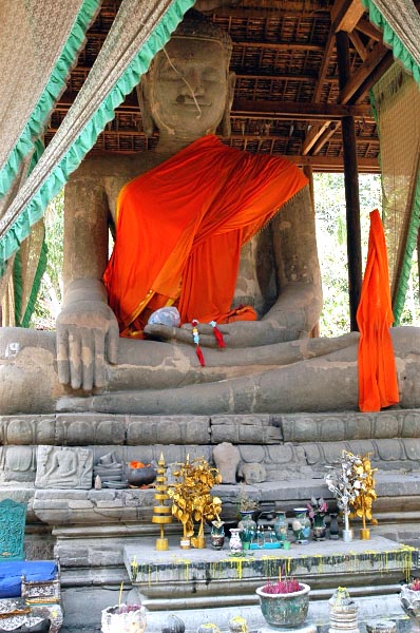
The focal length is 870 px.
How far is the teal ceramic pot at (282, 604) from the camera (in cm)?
312.9
